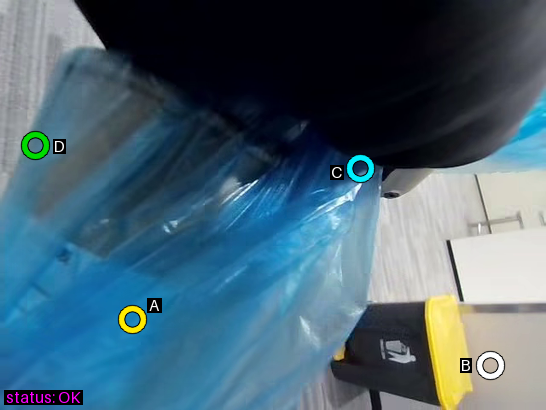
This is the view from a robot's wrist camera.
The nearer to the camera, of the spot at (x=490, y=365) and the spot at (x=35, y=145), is the spot at (x=35, y=145).
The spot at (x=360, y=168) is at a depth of 9.5 cm.
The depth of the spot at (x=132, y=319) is 11.4 cm.
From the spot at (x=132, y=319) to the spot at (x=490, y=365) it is 134.4 cm.
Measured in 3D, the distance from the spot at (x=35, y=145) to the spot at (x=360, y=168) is 15.2 cm.
